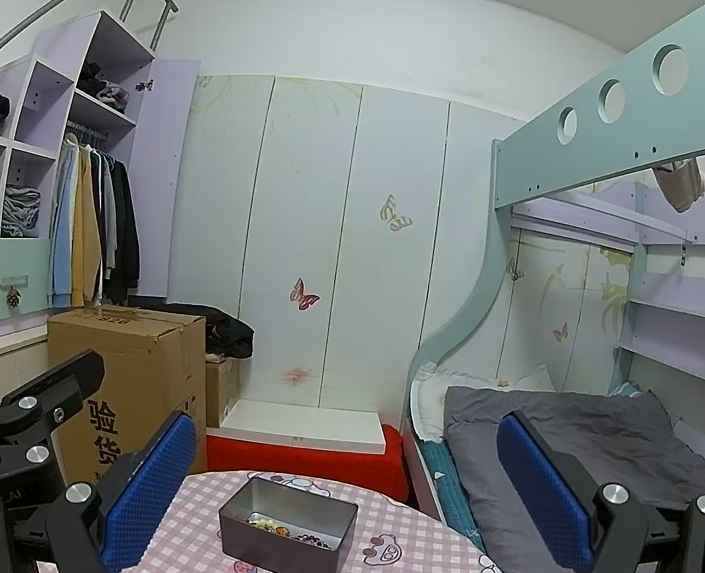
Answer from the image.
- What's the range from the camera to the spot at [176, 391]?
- 37.4 inches
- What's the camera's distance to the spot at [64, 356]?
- 33.7 inches
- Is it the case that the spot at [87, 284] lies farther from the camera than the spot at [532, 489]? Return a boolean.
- True
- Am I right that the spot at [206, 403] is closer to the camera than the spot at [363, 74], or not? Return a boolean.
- True
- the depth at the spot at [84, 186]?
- 41.4 inches
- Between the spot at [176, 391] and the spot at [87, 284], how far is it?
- 21.4 inches
